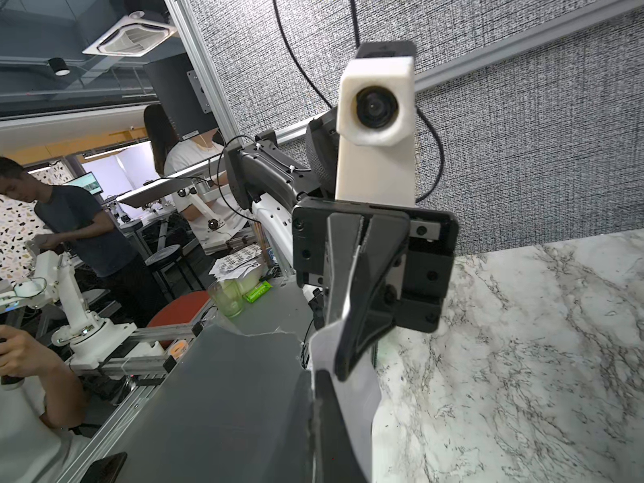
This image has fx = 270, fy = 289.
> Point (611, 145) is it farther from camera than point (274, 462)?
Yes.
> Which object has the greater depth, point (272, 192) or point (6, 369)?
Point (6, 369).
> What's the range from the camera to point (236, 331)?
Roughly 751 millimeters.
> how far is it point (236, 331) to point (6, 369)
Roughly 517 millimeters.
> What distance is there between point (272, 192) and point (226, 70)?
Roughly 476 millimeters.
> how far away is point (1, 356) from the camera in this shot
Roughly 612 millimeters.
